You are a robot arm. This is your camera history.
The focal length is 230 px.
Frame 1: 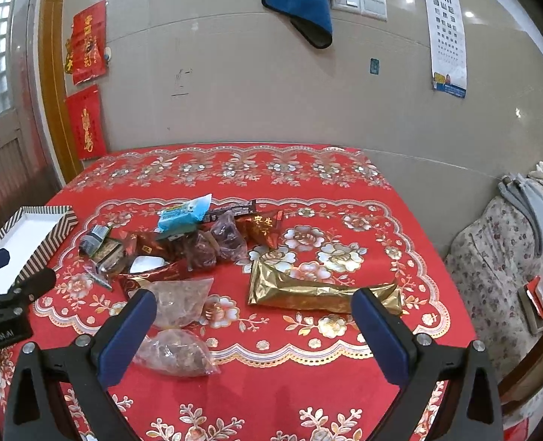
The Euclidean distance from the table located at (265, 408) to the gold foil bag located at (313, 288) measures 125 millimetres.
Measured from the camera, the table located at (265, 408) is 149 millimetres away.
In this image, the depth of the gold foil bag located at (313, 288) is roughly 220 millimetres.
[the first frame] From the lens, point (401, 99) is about 556 millimetres away.
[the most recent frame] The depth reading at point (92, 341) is 55 millimetres.
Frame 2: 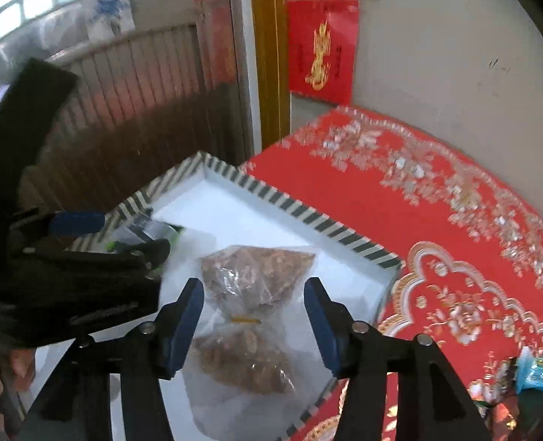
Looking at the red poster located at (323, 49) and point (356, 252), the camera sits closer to point (356, 252).
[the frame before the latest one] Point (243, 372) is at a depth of 177 millimetres.
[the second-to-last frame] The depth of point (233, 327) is 214 millimetres.
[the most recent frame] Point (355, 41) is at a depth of 344 millimetres.
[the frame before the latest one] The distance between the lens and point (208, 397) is 152 millimetres.
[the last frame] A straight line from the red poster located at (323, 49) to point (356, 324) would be 537 millimetres long.
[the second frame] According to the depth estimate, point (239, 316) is 128 millimetres from the camera.
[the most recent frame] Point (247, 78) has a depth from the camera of 466 millimetres.
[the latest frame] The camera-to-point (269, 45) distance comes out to 417 millimetres.
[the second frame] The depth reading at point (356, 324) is 79 millimetres.
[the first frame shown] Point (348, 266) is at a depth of 286 millimetres.
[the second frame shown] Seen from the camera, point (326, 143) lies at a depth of 323 millimetres.
